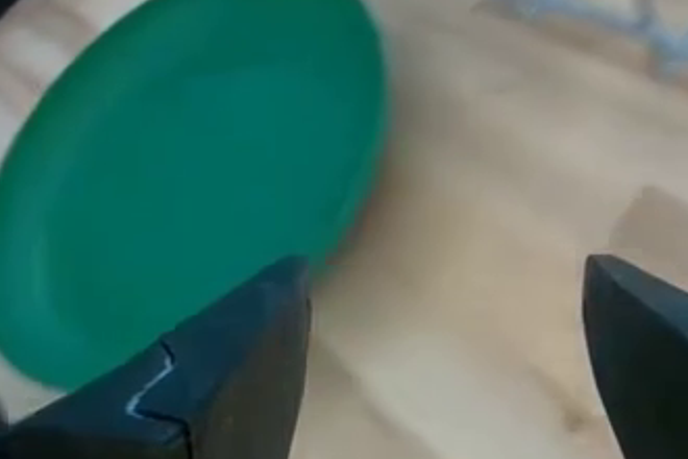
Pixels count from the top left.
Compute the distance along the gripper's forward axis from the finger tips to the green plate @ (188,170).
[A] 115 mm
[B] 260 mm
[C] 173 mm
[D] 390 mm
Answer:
B
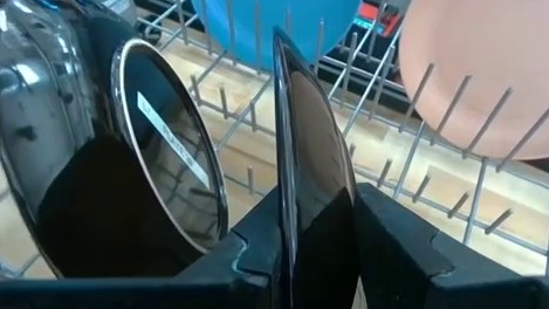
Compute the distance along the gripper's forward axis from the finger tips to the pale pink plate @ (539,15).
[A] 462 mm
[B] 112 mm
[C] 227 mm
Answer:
C
